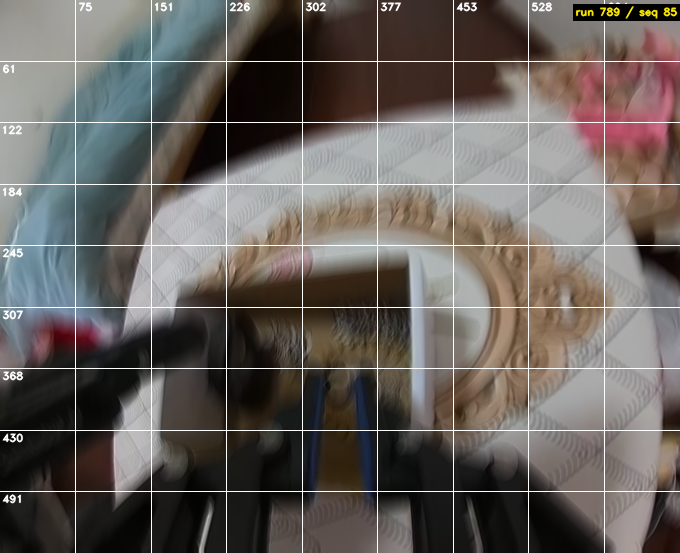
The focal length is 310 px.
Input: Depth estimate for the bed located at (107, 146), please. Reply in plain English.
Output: The distance between the lens and the bed located at (107, 146) is 44.0 centimetres.
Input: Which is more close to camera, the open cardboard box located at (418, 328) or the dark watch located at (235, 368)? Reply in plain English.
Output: Of the dark watch located at (235, 368) and the open cardboard box located at (418, 328), the one nearer the lens is the open cardboard box.
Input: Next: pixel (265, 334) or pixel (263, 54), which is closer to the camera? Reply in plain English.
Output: Out of pixel (265, 334) and pixel (263, 54), closest to the camera is pixel (265, 334).
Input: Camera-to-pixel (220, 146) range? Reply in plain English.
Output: From where the picture was taken, pixel (220, 146) is about 126.7 centimetres away.
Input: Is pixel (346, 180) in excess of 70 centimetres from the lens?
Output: Nope.
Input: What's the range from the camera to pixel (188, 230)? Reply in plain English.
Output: In this image, the depth of pixel (188, 230) is roughly 35.9 centimetres.
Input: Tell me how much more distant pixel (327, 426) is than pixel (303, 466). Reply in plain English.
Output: The camera's distance to pixel (327, 426) is greater than its distance to pixel (303, 466) by 13.6 centimetres.
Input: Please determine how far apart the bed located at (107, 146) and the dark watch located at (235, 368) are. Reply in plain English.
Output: Measured in 3D, the distance from the bed located at (107, 146) to the dark watch located at (235, 368) is 54.7 centimetres.
